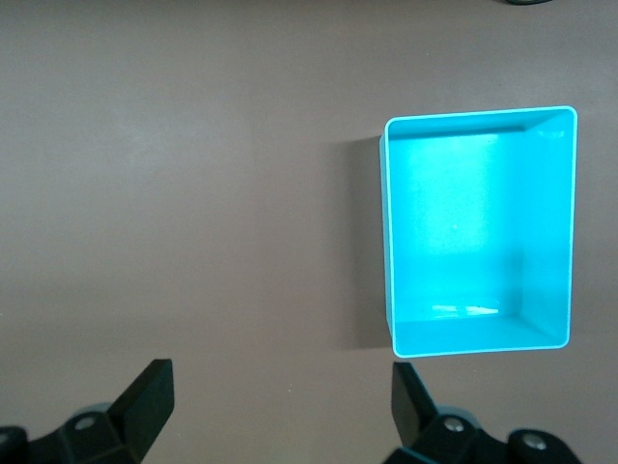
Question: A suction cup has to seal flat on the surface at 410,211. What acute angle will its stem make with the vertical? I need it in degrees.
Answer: 0

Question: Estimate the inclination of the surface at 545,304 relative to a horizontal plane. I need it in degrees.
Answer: 86

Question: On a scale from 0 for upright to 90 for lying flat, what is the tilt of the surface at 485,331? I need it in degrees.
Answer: 2

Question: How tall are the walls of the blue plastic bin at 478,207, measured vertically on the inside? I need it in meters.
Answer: 0.10

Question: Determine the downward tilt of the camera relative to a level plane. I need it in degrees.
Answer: 82

